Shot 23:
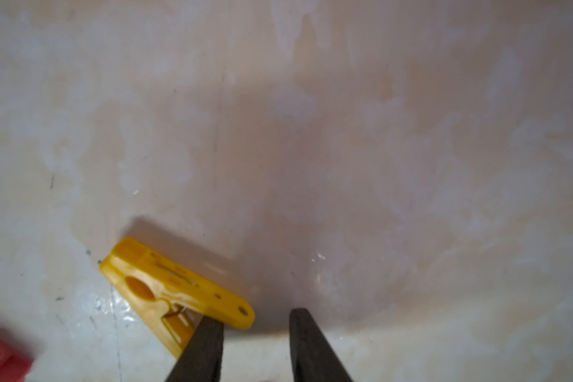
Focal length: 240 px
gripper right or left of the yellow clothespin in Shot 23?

right

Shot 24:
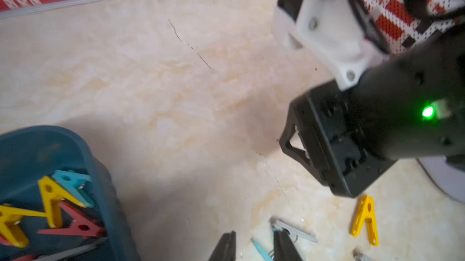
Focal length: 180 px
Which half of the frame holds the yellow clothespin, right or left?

right

